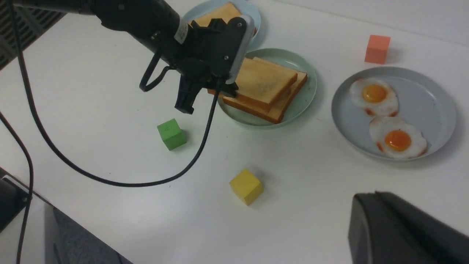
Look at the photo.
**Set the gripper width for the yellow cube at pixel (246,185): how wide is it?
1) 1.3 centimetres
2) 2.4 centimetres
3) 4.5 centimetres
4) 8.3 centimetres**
3

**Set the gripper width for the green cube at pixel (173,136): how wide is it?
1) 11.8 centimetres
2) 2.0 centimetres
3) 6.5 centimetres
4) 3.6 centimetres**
4

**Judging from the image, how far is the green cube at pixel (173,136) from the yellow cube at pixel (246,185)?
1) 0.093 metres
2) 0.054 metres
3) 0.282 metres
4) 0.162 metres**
4

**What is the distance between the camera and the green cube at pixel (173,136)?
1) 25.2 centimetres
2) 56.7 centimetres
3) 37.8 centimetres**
2

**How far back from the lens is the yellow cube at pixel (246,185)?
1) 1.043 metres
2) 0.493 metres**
2

